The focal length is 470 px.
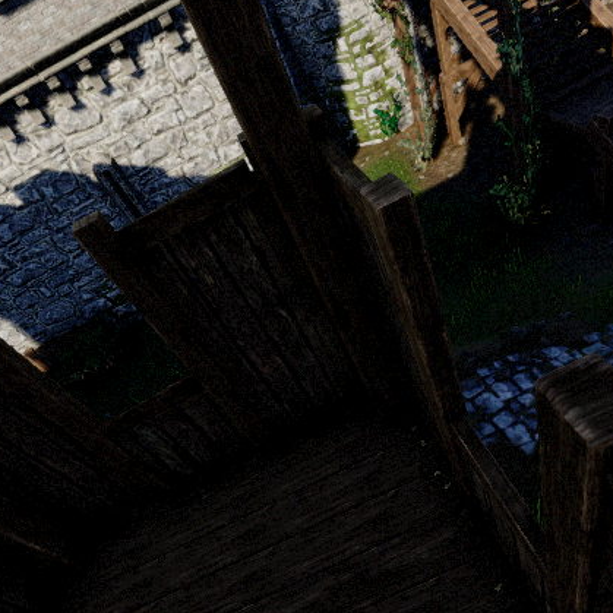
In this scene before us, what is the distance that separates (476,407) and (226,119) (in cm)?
1240

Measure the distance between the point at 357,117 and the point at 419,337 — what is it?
69.5ft

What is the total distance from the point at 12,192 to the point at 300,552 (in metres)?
15.9

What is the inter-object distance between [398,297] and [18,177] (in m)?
16.4

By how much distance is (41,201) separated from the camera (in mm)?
15361

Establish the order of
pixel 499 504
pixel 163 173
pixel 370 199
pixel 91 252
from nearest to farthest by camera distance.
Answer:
pixel 370 199 → pixel 499 504 → pixel 91 252 → pixel 163 173

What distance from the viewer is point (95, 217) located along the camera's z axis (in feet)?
7.95

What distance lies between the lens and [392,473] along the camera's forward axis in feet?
10.4

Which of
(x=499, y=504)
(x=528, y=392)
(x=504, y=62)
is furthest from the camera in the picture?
(x=504, y=62)

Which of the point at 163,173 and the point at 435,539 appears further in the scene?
the point at 163,173

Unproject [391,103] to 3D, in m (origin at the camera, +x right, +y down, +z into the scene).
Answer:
(3.59, -8.38, 20.73)

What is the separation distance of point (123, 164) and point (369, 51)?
1064 centimetres

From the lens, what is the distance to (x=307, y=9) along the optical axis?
19.1m

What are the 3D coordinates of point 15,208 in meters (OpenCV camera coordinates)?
(-9.21, -2.99, 15.27)

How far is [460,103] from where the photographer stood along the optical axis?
18.0 m

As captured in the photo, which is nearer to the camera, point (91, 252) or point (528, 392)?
point (91, 252)

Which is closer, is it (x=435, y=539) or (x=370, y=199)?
(x=370, y=199)

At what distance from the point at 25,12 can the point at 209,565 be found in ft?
47.4

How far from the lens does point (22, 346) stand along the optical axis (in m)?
17.9

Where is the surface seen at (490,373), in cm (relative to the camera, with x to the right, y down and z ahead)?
(293, 110, 733)

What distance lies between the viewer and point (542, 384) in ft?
2.71

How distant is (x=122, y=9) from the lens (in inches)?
510

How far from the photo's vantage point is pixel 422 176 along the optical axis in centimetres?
1815
